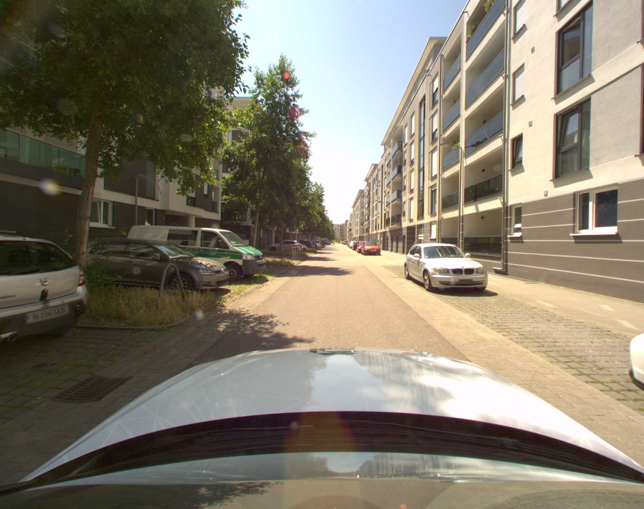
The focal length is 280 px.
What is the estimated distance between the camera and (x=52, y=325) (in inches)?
154

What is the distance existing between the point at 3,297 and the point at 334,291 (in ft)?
21.9

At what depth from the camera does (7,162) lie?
8.75 meters

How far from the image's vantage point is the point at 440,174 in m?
20.1

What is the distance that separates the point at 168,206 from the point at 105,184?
157 inches

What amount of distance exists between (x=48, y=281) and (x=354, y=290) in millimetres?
6615

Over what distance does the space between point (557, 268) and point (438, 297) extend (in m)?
5.27

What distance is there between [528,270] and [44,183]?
59.9ft

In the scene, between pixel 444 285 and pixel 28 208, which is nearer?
pixel 444 285

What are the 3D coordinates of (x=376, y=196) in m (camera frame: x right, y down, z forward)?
(10.85, -11.32, 55.42)

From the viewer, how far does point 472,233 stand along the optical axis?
16471 millimetres

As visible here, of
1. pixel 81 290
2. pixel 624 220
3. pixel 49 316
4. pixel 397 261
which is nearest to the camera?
pixel 49 316

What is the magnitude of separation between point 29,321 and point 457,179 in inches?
858

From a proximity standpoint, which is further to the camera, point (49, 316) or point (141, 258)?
point (141, 258)

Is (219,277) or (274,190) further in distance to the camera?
(274,190)

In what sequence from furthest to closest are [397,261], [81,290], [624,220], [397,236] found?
[397,236] > [397,261] > [624,220] > [81,290]

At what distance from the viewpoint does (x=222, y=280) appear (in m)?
8.41

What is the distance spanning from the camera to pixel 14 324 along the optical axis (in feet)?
11.5

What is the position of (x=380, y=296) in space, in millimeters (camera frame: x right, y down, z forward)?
(1598, 1105, 7697)

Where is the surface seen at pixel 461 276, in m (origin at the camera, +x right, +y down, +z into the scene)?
(3.90, 0.61, 7.89)

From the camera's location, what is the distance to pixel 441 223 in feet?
65.7

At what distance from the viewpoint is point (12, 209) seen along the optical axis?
9771 mm

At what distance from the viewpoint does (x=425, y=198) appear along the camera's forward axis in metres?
23.6
